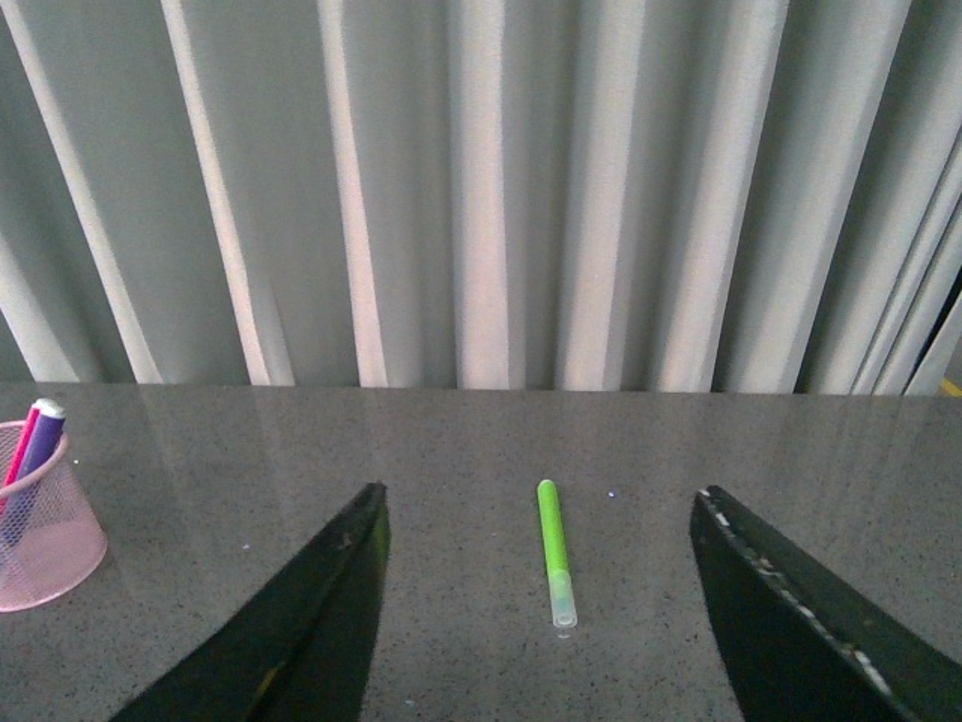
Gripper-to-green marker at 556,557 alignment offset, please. Translate 45 mm to the right and 263 mm down.
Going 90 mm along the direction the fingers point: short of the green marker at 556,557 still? yes
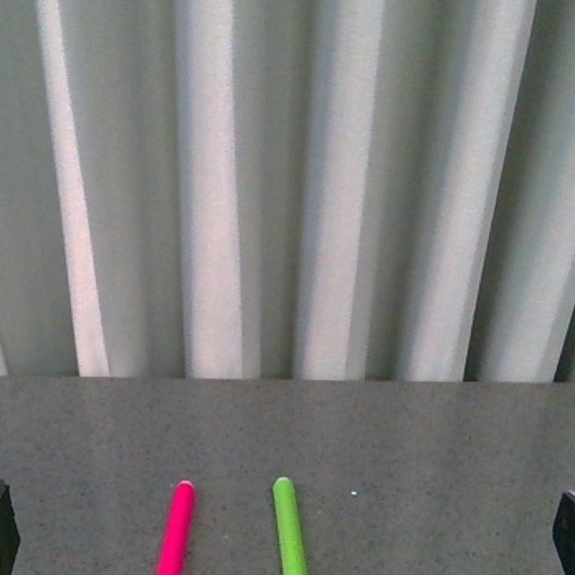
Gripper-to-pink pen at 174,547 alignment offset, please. Translate 40 mm to the left and 262 mm down.
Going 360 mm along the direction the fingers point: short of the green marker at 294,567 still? no
